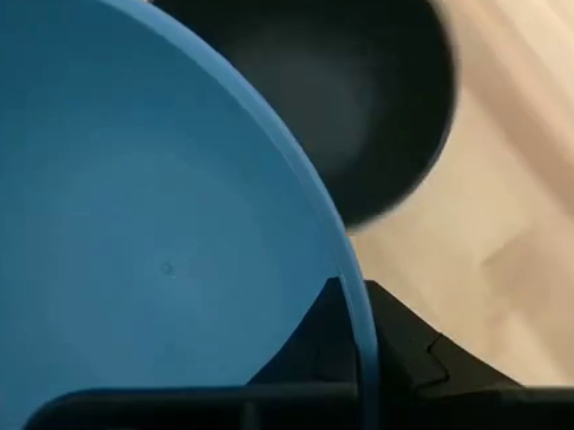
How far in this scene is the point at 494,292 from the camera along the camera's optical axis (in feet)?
0.892

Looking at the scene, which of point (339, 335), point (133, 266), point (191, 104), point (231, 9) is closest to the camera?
point (339, 335)

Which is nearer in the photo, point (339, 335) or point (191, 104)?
point (339, 335)

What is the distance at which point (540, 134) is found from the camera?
11.08 inches

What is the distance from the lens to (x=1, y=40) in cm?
11.3

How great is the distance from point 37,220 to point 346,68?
203 mm

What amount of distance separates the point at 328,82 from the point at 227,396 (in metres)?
0.266

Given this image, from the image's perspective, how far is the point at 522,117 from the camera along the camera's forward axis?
283 mm

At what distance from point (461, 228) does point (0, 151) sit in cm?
24.8

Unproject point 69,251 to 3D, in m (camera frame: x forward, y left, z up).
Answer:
(0.138, 0.066, -0.011)

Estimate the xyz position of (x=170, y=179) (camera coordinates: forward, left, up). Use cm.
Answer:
(12.6, 3.3, 1.0)

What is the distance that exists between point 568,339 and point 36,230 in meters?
0.301

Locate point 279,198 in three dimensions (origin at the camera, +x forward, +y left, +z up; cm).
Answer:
(11.2, 0.2, 0.4)

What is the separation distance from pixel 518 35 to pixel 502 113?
0.059 m

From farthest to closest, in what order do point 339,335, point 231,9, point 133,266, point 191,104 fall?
point 231,9, point 133,266, point 191,104, point 339,335

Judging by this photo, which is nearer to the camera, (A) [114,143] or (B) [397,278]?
(A) [114,143]

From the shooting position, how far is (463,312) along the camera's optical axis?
27.2cm

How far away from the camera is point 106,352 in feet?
0.463

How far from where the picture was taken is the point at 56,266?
13.9 cm

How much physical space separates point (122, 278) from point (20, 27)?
7.2cm

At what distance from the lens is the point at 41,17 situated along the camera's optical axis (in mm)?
107

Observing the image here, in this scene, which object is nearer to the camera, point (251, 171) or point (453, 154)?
point (251, 171)

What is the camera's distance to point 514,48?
289 mm
